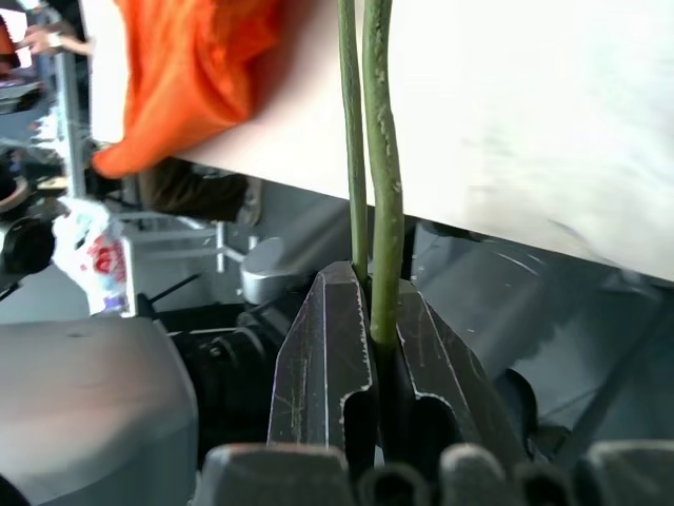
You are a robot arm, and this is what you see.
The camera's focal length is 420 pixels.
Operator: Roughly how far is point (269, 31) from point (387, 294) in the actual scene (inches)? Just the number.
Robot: 7.3
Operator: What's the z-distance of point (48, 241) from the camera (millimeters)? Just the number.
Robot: 378
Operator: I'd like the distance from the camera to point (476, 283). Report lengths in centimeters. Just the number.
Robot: 31.8
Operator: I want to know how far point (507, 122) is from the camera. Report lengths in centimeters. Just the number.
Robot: 12.4
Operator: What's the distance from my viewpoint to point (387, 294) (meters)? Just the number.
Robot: 0.066
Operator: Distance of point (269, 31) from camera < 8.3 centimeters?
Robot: Nope.
